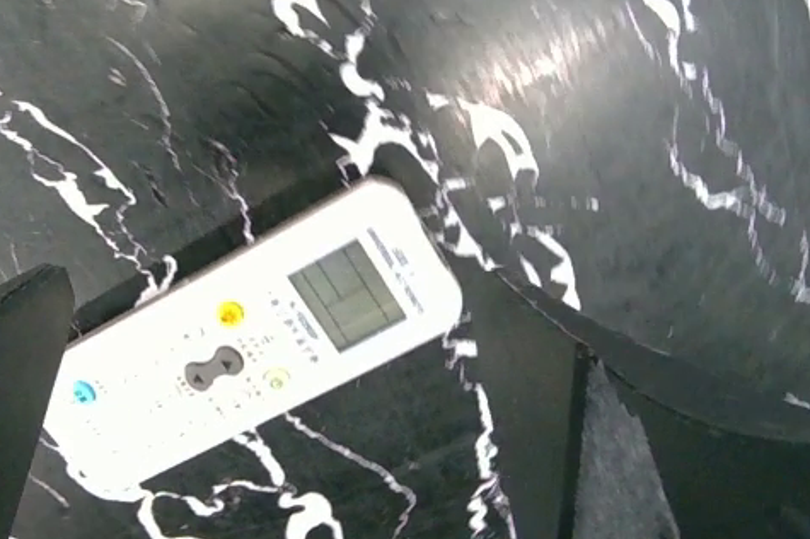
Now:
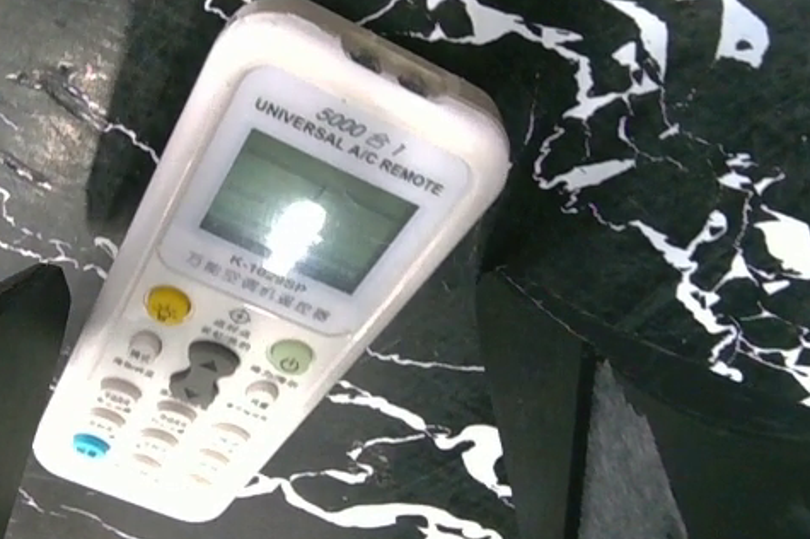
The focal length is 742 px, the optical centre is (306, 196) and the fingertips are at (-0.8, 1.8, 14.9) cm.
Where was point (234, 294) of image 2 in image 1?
[275, 324]
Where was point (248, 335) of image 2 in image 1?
[261, 354]
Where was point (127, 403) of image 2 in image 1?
[140, 370]
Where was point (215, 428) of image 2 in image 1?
[186, 413]
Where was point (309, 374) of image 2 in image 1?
[279, 396]
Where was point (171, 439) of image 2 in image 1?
[147, 410]
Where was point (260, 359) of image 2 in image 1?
[257, 373]
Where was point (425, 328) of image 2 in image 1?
[329, 404]
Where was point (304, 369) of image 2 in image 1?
[281, 390]
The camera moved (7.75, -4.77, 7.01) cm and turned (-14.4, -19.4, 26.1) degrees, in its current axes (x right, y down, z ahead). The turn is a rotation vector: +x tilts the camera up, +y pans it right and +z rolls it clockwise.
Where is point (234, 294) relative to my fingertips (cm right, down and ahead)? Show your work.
Same point in image 1: (275, 324)
Lens distortion: small
Without the rotation = (275, 324) rotated by (14.4, 19.4, -26.1) degrees = (544, 84)
Disparity in x = 544 - 234 = 310 px
Pixels from centre = 544 - 306 = 238 px
Depth = (focal length * move right - pixels from centre * move ahead) / disparity = (742 * 7.75 - 238 * 7.01) / 310 = (5750.5 - 1668.38) / 310 = 4082.12 / 310 = 13.2 cm
Right of the camera = (x - centre x) * depth / focal length = (234 - 306) * 13.2 / 742 = -1.3 cm
Down from the camera = (y - centre y) * depth / focal length = (294 - 196) * 13.2 / 742 = 1.7 cm
From the fingertips = (right, down, depth) - fingertips = (-1.3, 1.7, 13.2) - (-0.8, 1.8, 14.9) = (-0.5, -0.1, -1.7) cm
Between the fingers? maybe
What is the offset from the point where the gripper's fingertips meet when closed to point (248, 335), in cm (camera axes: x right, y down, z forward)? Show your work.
Same point in image 1: (261, 354)
Lens distortion: small
Without the rotation = (261, 354) rotated by (14.4, 19.4, -26.1) degrees = (543, 118)
Disparity in x = 543 - 248 = 295 px
Pixels from centre = 543 - 306 = 237 px
Depth = (focal length * move right - pixels from centre * move ahead) / disparity = (742 * 7.75 - 237 * 7.01) / 295 = (5750.5 - 1661.37) / 295 = 4089.13 / 295 = 13.9 cm
Right of the camera = (x - centre x) * depth / focal length = (248 - 306) * 13.9 / 742 = -1.1 cm
Down from the camera = (y - centre y) * depth / focal length = (335 - 196) * 13.9 / 742 = 2.6 cm
From the fingertips = (right, down, depth) - fingertips = (-1.1, 2.6, 13.9) - (-0.8, 1.8, 14.9) = (-0.3, 0.8, -1.0) cm
Between the fingers? yes
